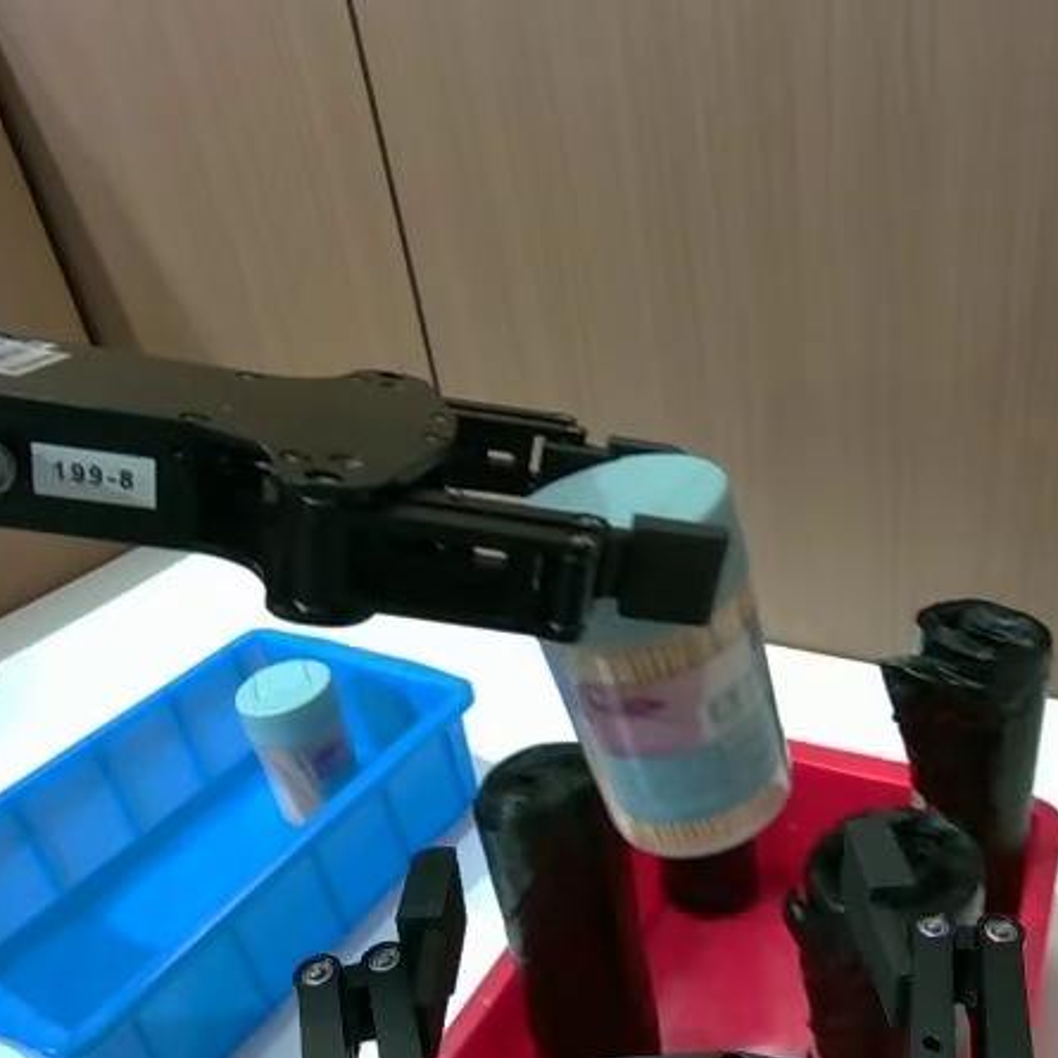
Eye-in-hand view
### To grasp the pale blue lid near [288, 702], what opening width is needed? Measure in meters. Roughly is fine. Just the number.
0.05

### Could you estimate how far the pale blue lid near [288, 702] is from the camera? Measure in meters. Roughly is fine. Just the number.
0.48

